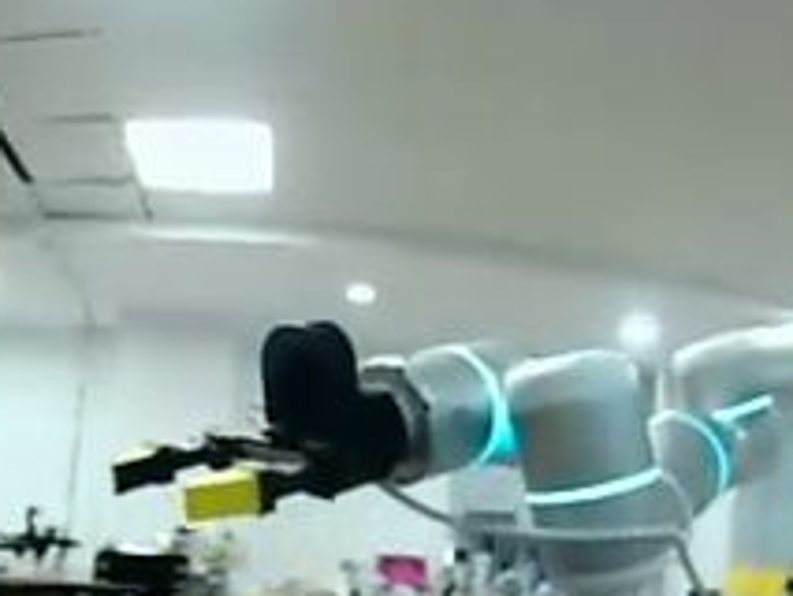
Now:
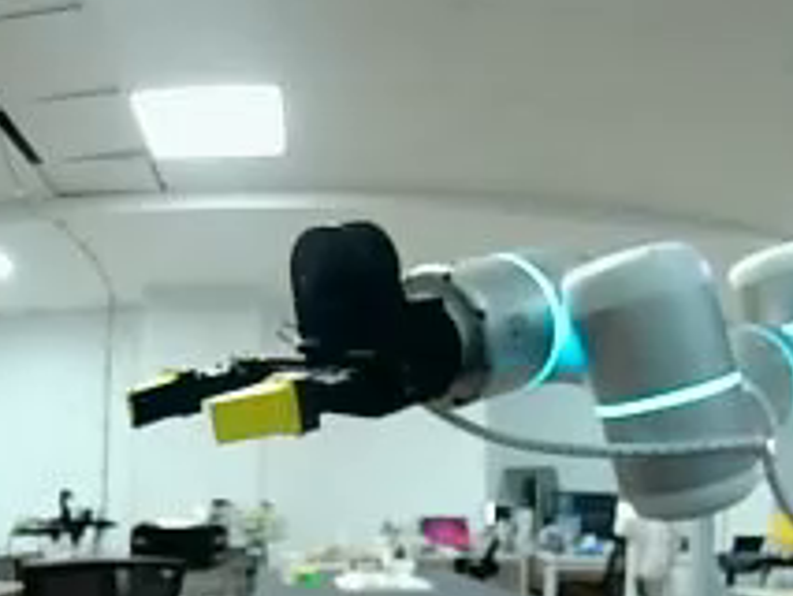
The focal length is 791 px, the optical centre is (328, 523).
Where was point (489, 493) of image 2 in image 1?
[449, 535]
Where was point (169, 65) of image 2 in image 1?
[164, 97]
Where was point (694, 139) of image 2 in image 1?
[671, 202]
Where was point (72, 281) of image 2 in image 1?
[52, 299]
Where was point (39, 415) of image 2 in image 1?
[10, 428]
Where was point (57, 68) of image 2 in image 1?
[56, 92]
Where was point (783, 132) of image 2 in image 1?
[760, 199]
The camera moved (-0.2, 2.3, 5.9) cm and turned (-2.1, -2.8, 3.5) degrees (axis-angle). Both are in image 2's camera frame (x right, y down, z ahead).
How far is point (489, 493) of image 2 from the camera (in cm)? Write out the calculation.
Match in image 1: (449, 535)
Lens distortion: small
Corrected for the turn = (449, 535) rotated by (2.1, 2.8, -3.5) degrees = (489, 497)
Shift in y = 497 - 493 = 4 px, too small to triangulate
Depth by eye ≈ 374.5 cm
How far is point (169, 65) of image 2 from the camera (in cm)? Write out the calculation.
Match in image 1: (164, 97)
Lens distortion: too large to triangulate
Depth by eye ≈ 190.7 cm
